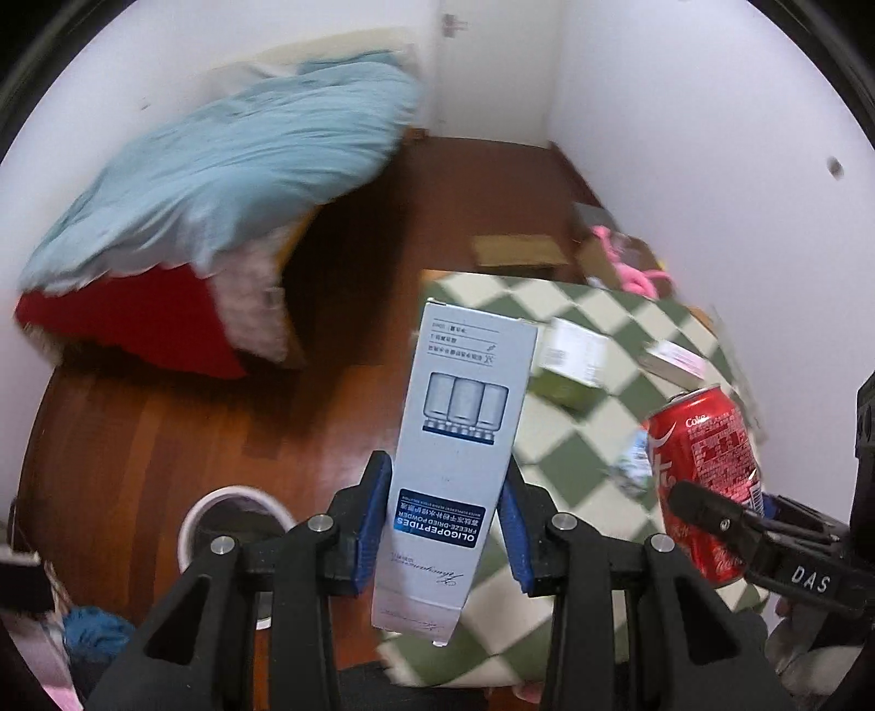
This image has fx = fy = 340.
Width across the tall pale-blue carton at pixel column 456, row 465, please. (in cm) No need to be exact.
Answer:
3 centimetres
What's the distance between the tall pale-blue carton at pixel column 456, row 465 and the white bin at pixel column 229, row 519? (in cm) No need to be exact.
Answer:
64 centimetres
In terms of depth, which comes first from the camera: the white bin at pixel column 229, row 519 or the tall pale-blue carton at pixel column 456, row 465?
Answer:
The tall pale-blue carton
